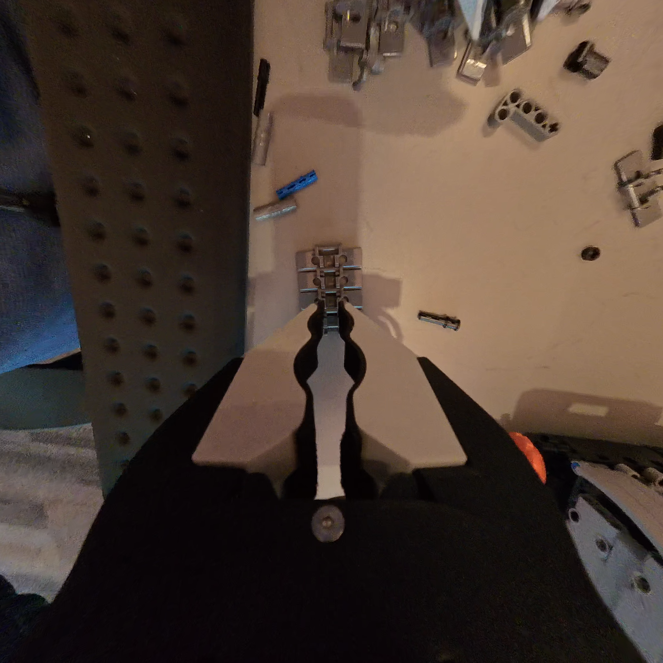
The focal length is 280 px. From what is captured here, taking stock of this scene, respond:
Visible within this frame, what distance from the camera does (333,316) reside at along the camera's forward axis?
17.0cm

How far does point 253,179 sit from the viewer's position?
155mm

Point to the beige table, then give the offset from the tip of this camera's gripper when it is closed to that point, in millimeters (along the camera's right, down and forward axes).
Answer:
(502, 287), offset (101, -12, 13)

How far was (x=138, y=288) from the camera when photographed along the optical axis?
0.507 ft

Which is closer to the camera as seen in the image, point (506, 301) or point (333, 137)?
point (333, 137)

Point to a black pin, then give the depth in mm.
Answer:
(438, 320), 167 mm

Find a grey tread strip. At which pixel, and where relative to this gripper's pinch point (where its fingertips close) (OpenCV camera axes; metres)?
(329, 283), offset (-0.002, -0.014, 0.013)

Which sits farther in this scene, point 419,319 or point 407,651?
point 419,319

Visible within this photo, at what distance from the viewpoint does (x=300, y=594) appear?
0.136 ft

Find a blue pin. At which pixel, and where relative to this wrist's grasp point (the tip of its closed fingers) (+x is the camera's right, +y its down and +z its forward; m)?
[297, 188], offset (-0.019, -0.063, 0.000)

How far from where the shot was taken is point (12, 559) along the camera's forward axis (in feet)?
4.509

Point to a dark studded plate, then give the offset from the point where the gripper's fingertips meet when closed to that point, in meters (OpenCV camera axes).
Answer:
(150, 215), offset (-0.094, -0.045, -0.009)

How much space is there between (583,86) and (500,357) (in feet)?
0.472

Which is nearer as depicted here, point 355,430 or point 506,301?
point 355,430

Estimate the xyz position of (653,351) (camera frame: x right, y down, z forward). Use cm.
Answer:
(19.9, 1.3, 17.2)

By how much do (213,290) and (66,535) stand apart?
6.306ft

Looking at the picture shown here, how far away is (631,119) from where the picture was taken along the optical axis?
140 mm

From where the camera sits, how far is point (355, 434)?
71 mm

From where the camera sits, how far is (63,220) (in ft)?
0.480

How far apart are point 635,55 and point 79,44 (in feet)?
0.841

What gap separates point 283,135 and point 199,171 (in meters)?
0.048

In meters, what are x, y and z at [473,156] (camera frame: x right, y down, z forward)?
(0.075, -0.093, 0.147)
